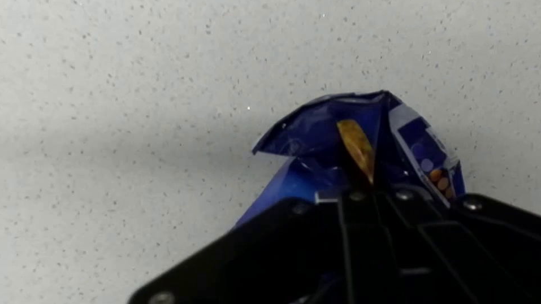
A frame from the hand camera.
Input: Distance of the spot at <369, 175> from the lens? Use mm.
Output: 143 millimetres
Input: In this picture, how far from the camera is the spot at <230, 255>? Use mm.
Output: 101 millimetres
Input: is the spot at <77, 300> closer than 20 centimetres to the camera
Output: no
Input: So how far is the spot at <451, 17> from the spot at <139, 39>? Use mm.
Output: 240 millimetres
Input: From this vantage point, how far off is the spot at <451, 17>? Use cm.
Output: 32.2 centimetres
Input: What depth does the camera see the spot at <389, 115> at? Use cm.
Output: 16.1 centimetres
